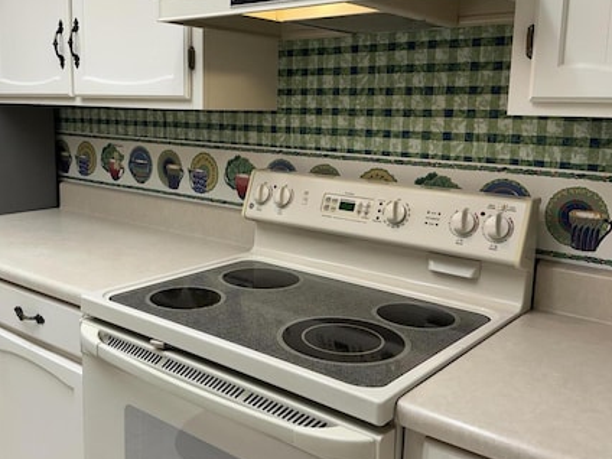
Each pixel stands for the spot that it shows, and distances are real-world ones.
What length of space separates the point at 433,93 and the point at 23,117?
4.95 ft

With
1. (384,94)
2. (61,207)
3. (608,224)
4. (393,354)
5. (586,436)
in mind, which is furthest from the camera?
(61,207)

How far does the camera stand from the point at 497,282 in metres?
1.45

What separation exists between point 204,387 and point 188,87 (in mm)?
788

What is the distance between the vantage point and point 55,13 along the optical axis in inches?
75.1

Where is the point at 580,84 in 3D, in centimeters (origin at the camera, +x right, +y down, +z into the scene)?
(45, -24, 113)

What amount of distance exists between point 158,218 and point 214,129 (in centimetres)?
38

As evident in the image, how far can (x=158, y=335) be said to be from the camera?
1.28 meters

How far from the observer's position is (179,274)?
162 centimetres

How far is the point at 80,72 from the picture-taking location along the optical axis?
1873 mm

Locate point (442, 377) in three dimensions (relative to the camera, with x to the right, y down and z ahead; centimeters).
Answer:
(22, 24, 111)

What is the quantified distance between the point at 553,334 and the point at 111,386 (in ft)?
2.99

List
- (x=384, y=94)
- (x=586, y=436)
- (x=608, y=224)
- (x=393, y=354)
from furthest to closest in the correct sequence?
(x=384, y=94)
(x=608, y=224)
(x=393, y=354)
(x=586, y=436)

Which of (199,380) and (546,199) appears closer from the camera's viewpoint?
(199,380)

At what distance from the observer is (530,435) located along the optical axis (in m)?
0.95

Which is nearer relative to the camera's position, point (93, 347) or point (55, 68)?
point (93, 347)

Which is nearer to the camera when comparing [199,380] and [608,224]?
[199,380]

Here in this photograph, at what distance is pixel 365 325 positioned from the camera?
52.5 inches

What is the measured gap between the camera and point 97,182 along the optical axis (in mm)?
2385

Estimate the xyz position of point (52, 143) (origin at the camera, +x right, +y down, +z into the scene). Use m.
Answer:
(-0.96, -0.32, 2.44)

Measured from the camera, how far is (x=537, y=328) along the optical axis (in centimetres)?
138

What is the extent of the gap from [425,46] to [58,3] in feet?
3.54

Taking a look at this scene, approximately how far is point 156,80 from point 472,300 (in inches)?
37.2
